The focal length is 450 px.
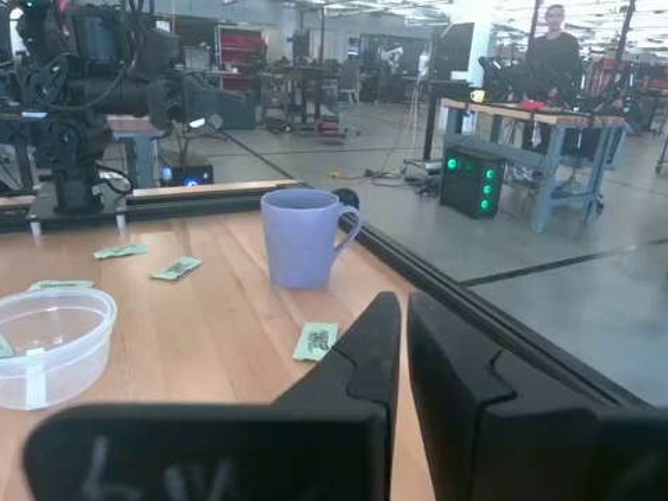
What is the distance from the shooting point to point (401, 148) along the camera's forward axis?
16.175ft

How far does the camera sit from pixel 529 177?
12.129ft

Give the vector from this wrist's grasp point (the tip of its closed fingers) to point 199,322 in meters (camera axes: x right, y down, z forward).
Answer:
(-0.147, 0.052, 0.342)

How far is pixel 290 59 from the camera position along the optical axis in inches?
203.66

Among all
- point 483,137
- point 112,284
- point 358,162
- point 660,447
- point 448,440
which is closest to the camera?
point 660,447

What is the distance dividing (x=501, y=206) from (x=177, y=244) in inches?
149.43

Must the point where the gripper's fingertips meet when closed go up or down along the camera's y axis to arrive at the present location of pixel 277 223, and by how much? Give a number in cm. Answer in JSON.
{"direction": "up", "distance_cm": 4.8}

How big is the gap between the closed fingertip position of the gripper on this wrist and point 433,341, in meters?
0.028

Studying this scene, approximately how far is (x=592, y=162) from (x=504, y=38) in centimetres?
132.0

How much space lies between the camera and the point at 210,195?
0.798 m

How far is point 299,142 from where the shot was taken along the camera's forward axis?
200.14 inches

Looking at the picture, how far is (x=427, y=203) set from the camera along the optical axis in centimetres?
406.2

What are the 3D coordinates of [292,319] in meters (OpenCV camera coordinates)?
(-0.040, 0.069, 0.460)

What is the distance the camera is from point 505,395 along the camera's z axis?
0.060 meters

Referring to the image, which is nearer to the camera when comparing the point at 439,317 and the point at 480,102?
the point at 439,317

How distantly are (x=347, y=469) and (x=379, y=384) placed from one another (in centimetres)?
3.1

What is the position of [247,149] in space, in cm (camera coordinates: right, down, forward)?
(-89.9, -105.4, 478.7)

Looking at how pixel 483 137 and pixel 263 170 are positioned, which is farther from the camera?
pixel 263 170

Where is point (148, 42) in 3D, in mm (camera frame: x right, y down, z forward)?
(-240, -270, 597)

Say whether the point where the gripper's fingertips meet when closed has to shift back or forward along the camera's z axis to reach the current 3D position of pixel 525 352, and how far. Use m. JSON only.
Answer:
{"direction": "forward", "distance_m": 0.290}

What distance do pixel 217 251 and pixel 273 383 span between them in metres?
0.296

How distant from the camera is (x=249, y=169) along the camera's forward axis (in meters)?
4.014

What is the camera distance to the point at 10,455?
0.294 m

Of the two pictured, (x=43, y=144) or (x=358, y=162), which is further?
(x=358, y=162)

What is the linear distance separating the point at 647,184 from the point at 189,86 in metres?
5.759

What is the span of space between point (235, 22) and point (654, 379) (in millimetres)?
4974

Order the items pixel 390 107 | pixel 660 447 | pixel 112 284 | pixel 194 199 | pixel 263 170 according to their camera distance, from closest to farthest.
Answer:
pixel 660 447
pixel 112 284
pixel 194 199
pixel 263 170
pixel 390 107
